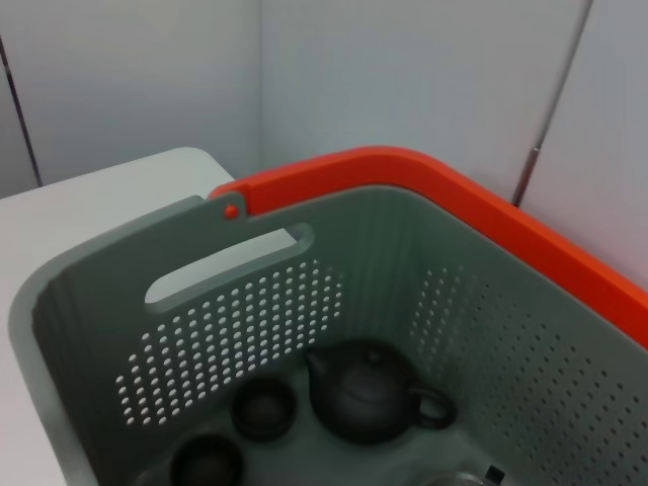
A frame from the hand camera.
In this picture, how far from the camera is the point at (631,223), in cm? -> approximately 38.1 centimeters
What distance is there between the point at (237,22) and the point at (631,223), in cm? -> approximately 52.2 centimeters
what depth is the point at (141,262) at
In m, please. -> approximately 0.318 meters
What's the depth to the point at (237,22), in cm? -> approximately 73.2 centimeters
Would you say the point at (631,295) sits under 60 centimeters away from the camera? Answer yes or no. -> yes
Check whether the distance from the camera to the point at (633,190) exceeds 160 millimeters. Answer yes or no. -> yes
